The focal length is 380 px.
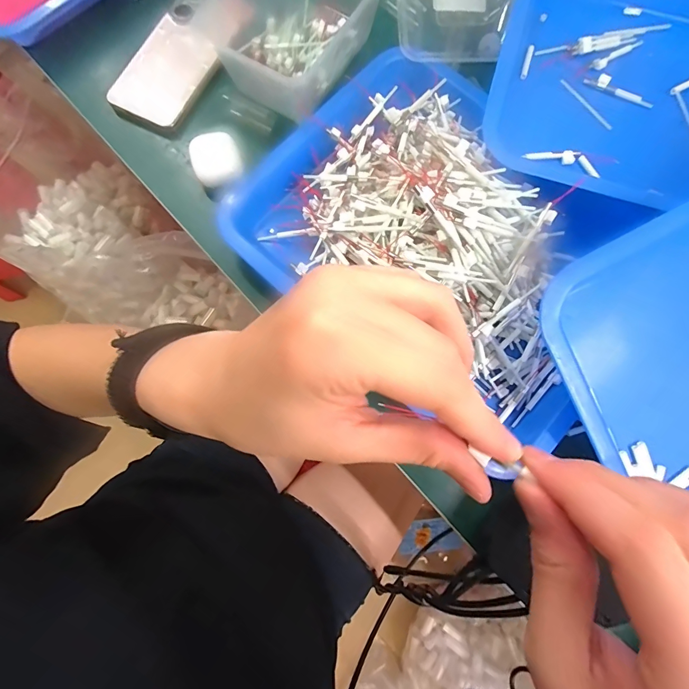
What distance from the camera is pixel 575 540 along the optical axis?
0.393 feet

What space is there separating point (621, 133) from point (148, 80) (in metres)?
0.436

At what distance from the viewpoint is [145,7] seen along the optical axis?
1.361ft

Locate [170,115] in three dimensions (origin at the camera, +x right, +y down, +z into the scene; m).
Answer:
(-0.171, -0.225, 0.369)

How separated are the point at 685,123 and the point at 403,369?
39.0 cm

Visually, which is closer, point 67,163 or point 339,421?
point 339,421

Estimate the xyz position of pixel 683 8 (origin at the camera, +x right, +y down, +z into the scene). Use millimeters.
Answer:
(299, -296, 331)

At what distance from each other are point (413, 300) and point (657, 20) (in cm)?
41.3

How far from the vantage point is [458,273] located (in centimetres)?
27.7

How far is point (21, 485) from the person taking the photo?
204 millimetres

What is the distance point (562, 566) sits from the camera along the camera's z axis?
0.397 feet

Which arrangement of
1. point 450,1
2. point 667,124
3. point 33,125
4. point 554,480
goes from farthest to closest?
point 33,125 > point 450,1 > point 667,124 > point 554,480

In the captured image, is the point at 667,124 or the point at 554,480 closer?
the point at 554,480

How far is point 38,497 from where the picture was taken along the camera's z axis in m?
0.211

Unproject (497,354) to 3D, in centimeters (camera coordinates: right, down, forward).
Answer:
(12.2, 0.8, 30.0)

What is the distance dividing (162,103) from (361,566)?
22.49 inches

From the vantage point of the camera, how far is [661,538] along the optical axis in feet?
0.329

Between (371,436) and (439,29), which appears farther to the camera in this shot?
(439,29)

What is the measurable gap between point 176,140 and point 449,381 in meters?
0.389

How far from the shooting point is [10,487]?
0.199 metres

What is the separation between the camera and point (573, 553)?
120mm

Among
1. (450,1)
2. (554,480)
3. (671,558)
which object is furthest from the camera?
(450,1)

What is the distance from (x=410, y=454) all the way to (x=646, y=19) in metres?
0.452
